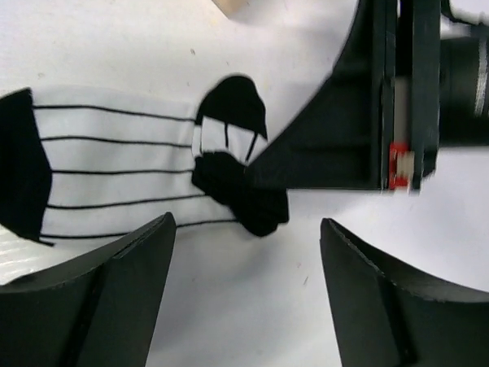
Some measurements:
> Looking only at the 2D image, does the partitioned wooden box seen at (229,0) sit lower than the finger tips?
no
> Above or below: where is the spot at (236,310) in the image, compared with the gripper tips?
below
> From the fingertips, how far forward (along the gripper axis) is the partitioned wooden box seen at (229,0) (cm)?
15.0 cm
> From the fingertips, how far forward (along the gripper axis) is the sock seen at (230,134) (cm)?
7.0 cm
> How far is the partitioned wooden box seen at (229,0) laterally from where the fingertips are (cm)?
left 1.6 cm
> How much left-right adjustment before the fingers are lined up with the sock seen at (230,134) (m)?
left 0.013 m
